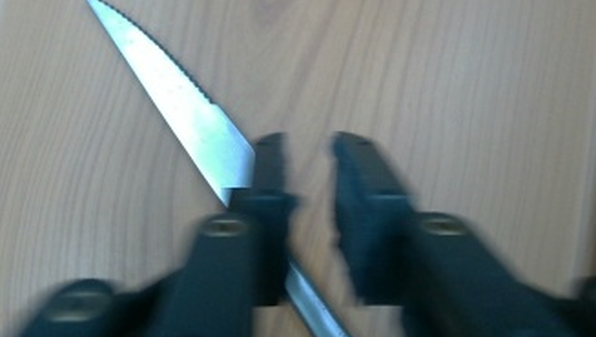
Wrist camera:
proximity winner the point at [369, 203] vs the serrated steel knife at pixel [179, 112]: the point at [369, 203]
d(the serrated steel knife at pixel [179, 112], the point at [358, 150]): 3.4 inches
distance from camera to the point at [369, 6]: 6.4 inches
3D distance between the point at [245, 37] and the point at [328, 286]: 4.1 inches
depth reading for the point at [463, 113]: 6.2 inches
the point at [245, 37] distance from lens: 6.3 inches
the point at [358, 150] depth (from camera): 3.7 inches
